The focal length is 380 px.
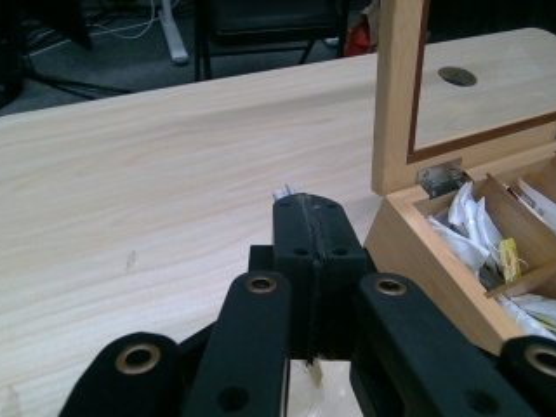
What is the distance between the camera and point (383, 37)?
0.20m

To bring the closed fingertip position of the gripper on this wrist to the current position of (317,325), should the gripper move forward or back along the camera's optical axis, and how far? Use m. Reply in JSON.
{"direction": "back", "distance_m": 0.028}

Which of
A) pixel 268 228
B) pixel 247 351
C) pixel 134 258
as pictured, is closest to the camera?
pixel 247 351

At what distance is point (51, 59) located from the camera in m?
1.72

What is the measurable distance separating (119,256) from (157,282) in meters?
0.04

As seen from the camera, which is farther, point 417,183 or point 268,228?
point 268,228

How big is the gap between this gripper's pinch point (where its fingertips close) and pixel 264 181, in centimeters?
23.7

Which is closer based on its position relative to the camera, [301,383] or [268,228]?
[301,383]

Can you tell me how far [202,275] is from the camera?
0.28 metres

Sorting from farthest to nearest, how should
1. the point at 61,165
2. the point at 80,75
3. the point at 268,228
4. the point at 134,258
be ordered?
the point at 80,75 > the point at 61,165 > the point at 268,228 > the point at 134,258

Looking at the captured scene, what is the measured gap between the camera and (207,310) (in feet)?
0.86

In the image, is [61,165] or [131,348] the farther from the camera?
[61,165]

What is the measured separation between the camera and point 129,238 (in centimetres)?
29.6

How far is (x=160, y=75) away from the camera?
1.68 m

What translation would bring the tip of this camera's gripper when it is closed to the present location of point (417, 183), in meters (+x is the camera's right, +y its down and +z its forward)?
(0.084, -0.024, 0.137)

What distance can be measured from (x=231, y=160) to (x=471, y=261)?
0.746ft

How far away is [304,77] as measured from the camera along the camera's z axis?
475 millimetres

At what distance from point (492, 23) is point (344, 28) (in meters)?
1.03

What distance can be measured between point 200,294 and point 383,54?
0.19 meters

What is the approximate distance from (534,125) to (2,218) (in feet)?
1.38

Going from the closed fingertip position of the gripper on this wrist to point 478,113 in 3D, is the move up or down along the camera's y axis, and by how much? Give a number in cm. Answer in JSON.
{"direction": "up", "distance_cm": 7.1}

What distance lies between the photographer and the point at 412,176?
247 mm

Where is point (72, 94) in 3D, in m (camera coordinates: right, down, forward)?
(-0.858, -0.474, 1.550)

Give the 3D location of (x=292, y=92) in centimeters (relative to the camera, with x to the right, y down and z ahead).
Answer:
(1.7, -13.8, 44.9)

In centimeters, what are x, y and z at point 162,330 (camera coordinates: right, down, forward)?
(-7.7, 8.1, 24.9)

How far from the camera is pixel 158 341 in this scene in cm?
6.0

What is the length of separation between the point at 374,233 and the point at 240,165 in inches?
5.97
